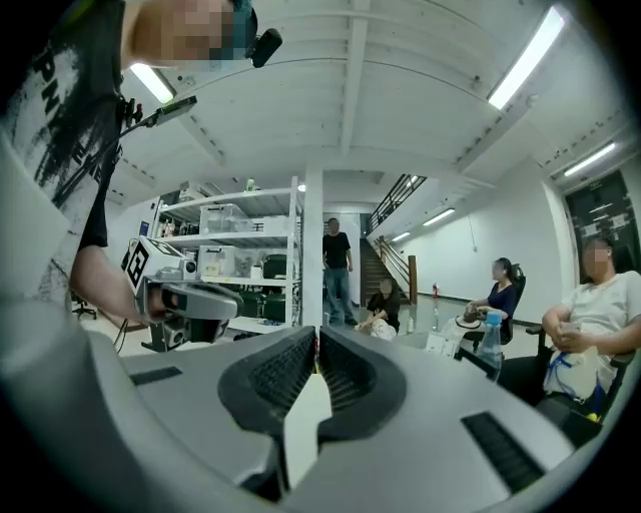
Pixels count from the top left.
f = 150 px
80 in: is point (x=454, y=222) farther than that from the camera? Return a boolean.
True
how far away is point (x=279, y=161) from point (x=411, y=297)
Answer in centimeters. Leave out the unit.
407.1
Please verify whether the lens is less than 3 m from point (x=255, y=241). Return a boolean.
True
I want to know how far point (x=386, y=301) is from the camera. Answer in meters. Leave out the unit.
1.725
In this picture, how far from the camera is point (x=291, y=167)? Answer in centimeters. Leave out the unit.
212.9
